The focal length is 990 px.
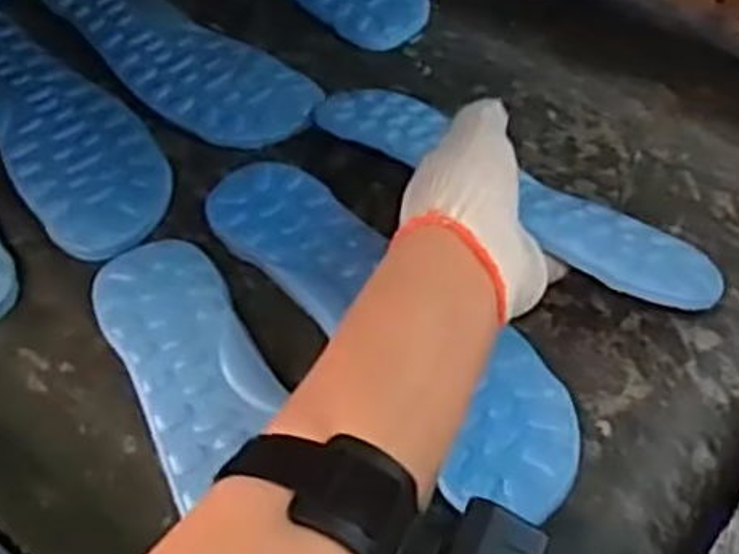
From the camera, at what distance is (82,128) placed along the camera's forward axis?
618 mm

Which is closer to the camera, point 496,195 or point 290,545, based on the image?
point 290,545

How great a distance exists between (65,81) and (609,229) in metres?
0.364

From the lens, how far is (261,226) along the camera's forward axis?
555 millimetres

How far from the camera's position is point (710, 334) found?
0.504 meters

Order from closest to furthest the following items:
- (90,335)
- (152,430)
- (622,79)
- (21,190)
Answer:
(152,430)
(90,335)
(21,190)
(622,79)

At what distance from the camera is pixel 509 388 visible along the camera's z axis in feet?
1.569

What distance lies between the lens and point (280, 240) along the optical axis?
548mm

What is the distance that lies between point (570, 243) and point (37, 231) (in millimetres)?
299

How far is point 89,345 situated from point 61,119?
0.174 meters

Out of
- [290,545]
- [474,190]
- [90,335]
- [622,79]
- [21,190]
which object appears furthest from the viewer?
[622,79]

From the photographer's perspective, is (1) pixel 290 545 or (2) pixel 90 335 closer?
(1) pixel 290 545

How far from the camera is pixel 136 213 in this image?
22.53 inches

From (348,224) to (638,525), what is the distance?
221 millimetres

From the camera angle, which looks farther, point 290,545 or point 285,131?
point 285,131

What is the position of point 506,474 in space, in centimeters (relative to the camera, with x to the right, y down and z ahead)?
(6.2, 8.9, 45.0)

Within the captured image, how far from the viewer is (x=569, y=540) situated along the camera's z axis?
44.5 cm

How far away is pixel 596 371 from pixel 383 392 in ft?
0.591

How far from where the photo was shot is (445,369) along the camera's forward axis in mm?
370

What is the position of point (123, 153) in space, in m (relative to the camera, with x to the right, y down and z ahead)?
(-0.148, -0.074, 0.604)

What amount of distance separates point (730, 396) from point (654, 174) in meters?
0.149

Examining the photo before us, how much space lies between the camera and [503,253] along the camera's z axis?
16.11 inches

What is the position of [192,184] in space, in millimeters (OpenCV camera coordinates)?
(-105, -55, 593)
